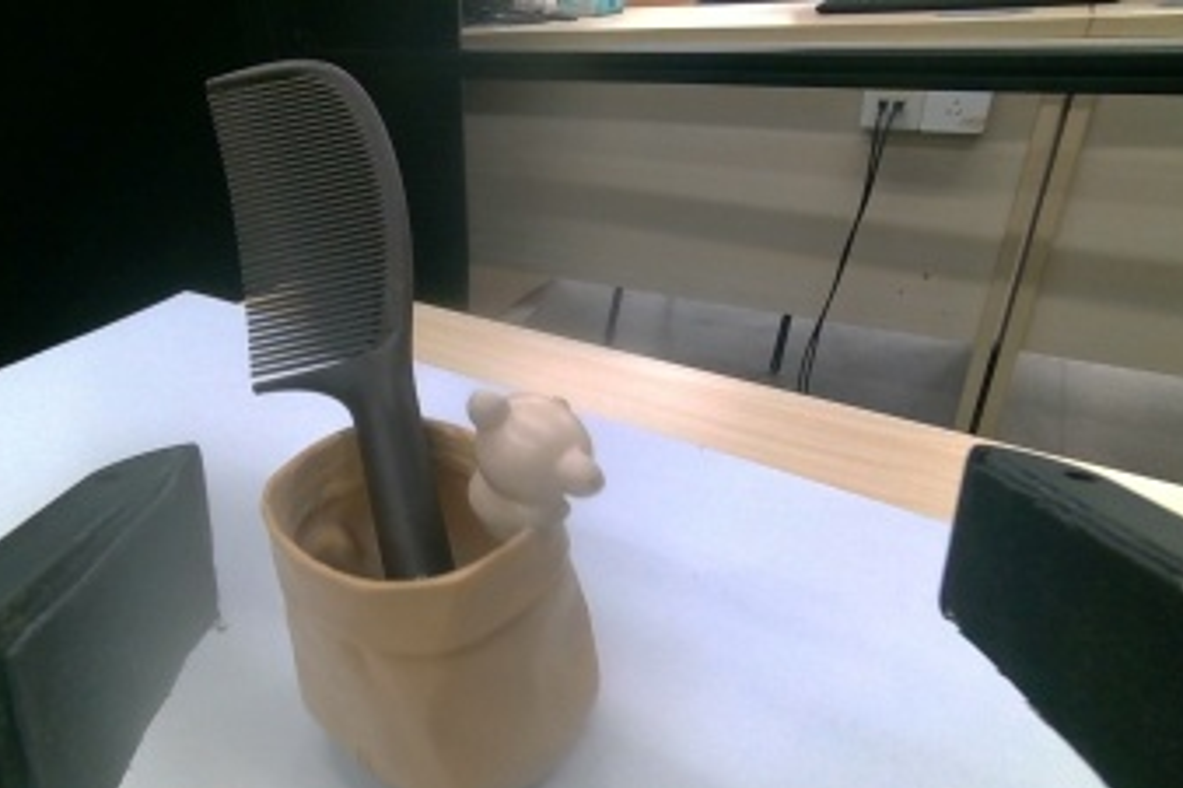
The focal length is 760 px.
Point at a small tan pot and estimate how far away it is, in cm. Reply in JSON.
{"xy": [449, 674], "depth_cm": 17.1}
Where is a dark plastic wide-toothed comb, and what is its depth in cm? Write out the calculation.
Pixel: (302, 138)
Endpoints: (249, 335), (408, 310)
Apparent size = sqrt((408 - 249)^2 + (335 - 310)^2) = 161 px
Real size ≈ 4.7 cm
Depth = focal length * real size / apparent size = 760 * 4.7 / 161 = 22.2 cm
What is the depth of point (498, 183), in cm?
170.5
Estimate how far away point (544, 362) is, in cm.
45.2
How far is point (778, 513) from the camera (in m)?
0.288
